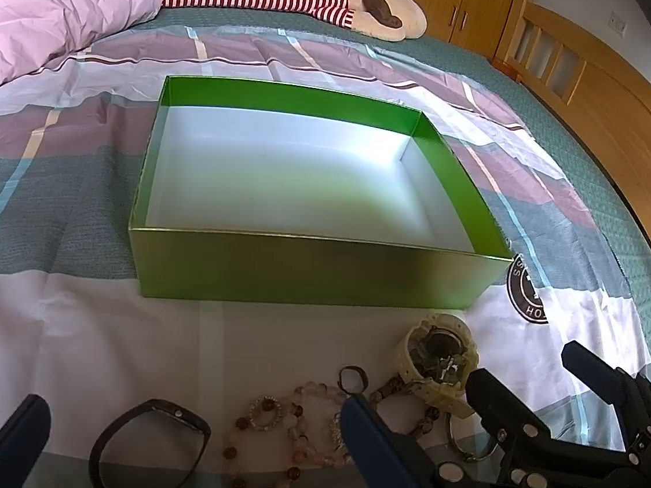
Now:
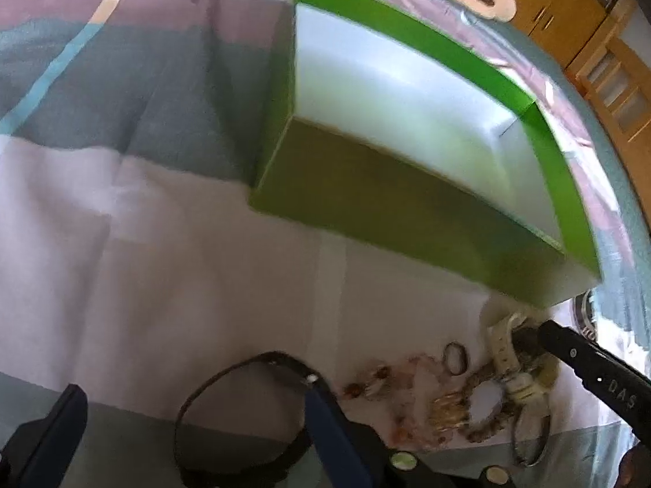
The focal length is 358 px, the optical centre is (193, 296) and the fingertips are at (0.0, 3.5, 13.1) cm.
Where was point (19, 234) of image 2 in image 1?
out of view
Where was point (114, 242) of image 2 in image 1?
[47, 338]
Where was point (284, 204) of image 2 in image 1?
[166, 290]
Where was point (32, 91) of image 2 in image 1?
out of view
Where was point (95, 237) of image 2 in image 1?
[33, 336]
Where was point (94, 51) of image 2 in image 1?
[27, 185]
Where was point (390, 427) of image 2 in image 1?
[289, 450]
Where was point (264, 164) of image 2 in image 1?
[139, 262]
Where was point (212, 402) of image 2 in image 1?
[124, 444]
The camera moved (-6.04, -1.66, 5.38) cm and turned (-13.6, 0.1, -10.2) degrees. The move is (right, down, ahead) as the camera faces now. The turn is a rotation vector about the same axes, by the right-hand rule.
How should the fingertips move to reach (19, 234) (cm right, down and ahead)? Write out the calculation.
Match in image 1: out of view, so can't triangulate
Depth ≈ 16.9 cm
Right of the camera ≈ -9.1 cm
Down from the camera ≈ -3.2 cm
From the fingertips = (right, down, depth) − fingertips = (-9.1, -3.2, 16.9) − (0.0, 3.5, 13.1) = (-9.1, -6.7, 3.8) cm
If I closed now, would that point be between the fingertips? no
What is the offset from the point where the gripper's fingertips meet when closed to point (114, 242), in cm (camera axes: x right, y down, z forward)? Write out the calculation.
Match in image 1: (47, 338)
Lens distortion: too large to triangulate
Depth ≈ 17.3 cm
Right of the camera = (x − centre x) × depth / focal length = (114 − 193) × 17.3 / 358 = -3.8 cm
Down from the camera = (y − centre y) × depth / focal length = (242 − 296) × 17.3 / 358 = -2.6 cm
From the fingertips = (right, down, depth) − fingertips = (-3.8, -2.6, 17.3) − (0.0, 3.5, 13.1) = (-3.8, -6.1, 4.2) cm
If I closed now, would that point be between the fingertips? no
